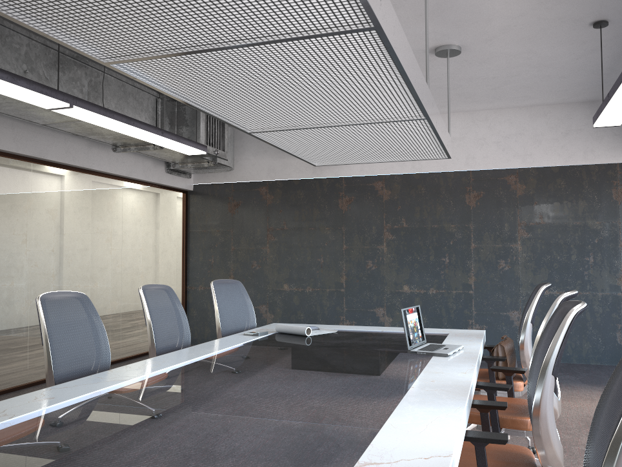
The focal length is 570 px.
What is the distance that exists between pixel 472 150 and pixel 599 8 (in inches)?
129

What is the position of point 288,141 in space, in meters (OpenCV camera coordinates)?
(-0.18, -0.76, 4.69)

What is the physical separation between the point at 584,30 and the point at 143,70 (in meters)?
4.00

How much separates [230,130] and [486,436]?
6746 millimetres

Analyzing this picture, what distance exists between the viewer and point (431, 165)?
7.96 meters

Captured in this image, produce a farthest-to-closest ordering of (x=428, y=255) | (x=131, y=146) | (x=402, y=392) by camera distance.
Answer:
(x=428, y=255) > (x=131, y=146) > (x=402, y=392)

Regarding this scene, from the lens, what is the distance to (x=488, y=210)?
769 cm

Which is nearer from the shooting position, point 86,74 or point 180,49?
point 180,49

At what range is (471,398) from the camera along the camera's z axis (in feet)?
8.78

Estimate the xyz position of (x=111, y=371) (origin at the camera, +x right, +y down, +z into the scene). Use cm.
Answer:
(-107, 74, 310)

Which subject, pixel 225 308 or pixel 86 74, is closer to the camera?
pixel 225 308

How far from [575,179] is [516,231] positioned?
0.99m

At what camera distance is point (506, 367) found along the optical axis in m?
3.69

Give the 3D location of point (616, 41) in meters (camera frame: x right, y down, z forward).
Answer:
(2.83, -1.78, 5.27)

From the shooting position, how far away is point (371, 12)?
7.18ft

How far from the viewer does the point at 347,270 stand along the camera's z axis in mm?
8286

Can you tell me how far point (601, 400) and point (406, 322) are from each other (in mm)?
2047

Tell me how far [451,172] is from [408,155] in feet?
8.76

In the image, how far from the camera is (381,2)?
233cm

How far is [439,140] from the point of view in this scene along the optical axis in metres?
4.59

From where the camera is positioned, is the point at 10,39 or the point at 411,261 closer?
the point at 10,39

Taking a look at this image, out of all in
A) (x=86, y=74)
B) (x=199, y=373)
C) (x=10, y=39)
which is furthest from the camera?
(x=86, y=74)

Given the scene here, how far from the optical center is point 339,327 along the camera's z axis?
16.3 ft
